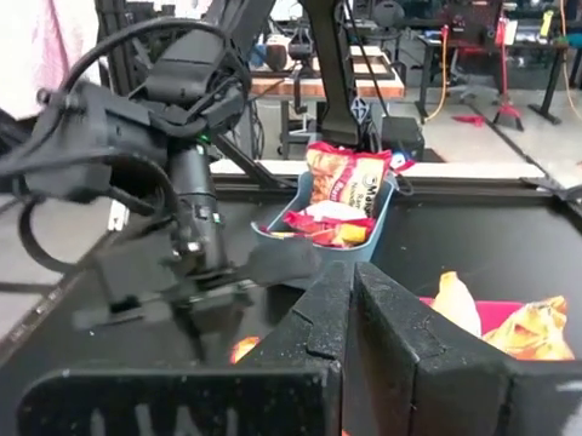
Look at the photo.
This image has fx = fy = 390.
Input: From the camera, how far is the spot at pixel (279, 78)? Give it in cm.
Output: ~167.6 cm.
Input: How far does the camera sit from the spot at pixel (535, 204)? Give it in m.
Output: ~0.655 m.
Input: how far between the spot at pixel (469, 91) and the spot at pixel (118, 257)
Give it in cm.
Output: ~478.5 cm.
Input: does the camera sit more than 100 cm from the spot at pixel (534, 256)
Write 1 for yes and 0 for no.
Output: 0
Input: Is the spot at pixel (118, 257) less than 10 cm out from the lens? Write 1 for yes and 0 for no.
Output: 0
